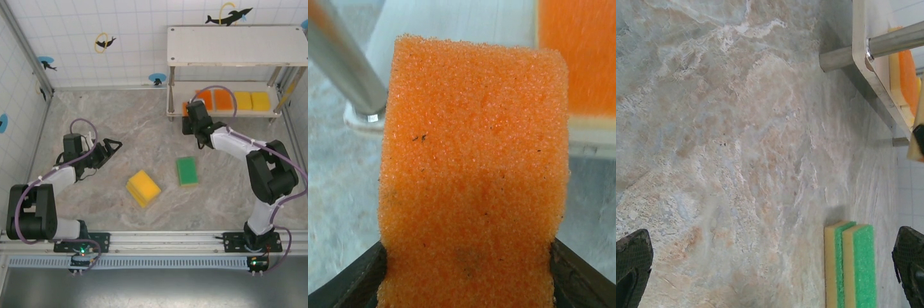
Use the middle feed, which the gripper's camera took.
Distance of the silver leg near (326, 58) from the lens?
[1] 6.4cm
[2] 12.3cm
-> [2]
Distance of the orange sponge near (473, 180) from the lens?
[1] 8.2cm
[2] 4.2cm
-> [1]
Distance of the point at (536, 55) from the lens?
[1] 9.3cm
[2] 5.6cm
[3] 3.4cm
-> [1]
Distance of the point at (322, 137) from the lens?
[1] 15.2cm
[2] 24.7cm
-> [2]
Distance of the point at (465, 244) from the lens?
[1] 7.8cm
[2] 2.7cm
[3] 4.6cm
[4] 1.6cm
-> [1]
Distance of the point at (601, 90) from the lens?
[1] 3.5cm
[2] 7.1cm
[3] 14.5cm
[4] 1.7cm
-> [3]
